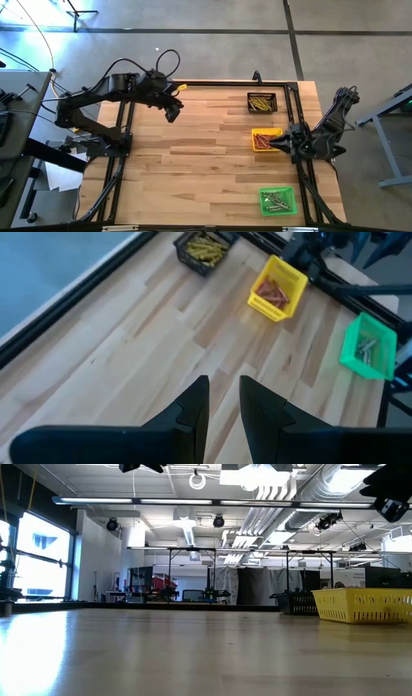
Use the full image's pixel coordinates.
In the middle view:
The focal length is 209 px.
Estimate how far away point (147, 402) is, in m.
0.397
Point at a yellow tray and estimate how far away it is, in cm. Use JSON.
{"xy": [275, 289], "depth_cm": 56.2}
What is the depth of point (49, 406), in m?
0.356
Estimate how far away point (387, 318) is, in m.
0.630
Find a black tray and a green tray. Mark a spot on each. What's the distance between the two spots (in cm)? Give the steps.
Black tray: at (201, 248), depth ≈ 53.9 cm
Green tray: at (368, 348), depth ≈ 57.0 cm
Offset in the image plane ≈ 52.9 cm
Depth offset = 57.0 - 53.9 = 3.1 cm
Straight-line distance = √(offset in the image plane² + depth offset²) = √(52.9² + 3.1²) = 53.0 cm
